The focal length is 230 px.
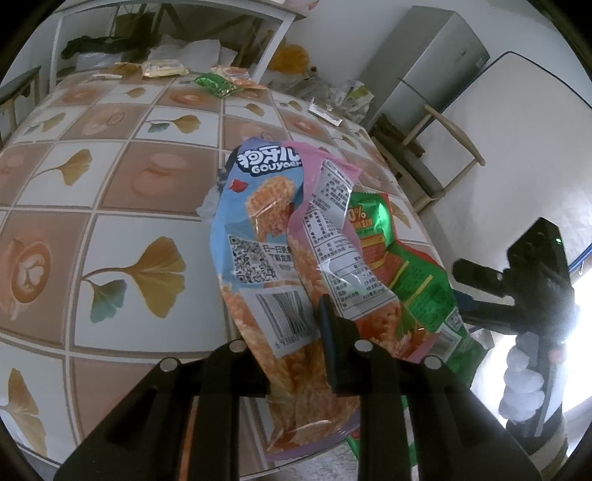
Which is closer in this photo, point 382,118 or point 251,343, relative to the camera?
point 251,343

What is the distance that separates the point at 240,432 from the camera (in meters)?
0.086

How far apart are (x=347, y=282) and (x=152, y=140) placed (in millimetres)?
217

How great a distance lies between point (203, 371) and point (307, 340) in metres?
0.048

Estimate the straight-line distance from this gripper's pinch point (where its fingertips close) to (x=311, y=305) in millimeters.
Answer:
21

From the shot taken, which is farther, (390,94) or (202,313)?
(390,94)

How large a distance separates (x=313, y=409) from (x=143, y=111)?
329 millimetres

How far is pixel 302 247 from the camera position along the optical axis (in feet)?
0.415

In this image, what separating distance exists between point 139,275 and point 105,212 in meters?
0.058

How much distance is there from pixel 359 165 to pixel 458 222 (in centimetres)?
120.9

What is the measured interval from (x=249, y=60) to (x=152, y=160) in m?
1.558

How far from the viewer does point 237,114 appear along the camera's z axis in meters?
0.273

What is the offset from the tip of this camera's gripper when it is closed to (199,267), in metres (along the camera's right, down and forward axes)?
(-0.059, -0.023, 0.001)

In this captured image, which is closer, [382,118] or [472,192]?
[472,192]

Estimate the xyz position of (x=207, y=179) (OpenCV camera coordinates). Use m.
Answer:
(-0.075, -0.059, 0.177)

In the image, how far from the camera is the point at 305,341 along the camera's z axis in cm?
9.8

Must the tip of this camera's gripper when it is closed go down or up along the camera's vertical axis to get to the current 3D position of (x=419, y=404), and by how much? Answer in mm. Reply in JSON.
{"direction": "down", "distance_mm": 18}

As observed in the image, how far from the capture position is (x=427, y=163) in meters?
1.401

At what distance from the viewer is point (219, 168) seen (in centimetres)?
19.2

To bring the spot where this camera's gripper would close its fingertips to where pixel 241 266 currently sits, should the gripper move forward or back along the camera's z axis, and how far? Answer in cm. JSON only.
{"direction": "back", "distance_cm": 2.7}

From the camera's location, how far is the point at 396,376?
0.062 metres

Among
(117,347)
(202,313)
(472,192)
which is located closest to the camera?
(117,347)

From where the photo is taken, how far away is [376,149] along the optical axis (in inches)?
18.80

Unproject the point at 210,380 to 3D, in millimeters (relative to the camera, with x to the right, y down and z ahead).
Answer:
(-28, 43, 62)

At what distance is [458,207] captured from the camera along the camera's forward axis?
3.783ft

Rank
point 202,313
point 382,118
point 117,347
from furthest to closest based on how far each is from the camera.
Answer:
point 382,118, point 202,313, point 117,347

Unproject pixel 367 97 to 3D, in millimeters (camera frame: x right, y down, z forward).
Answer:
(550, -1168, 1410)
